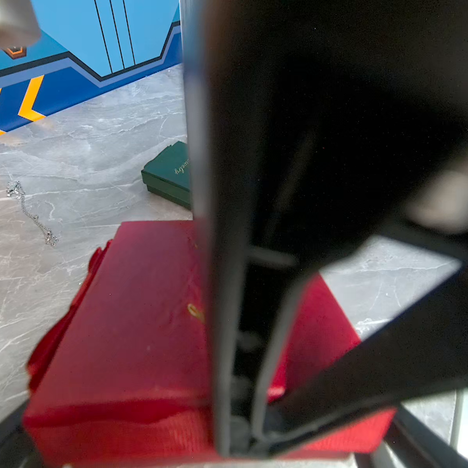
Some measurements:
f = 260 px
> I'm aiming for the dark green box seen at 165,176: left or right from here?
left
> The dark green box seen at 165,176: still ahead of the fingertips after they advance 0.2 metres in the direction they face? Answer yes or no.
yes
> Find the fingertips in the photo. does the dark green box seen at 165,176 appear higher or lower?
higher
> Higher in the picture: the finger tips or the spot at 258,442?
the finger tips
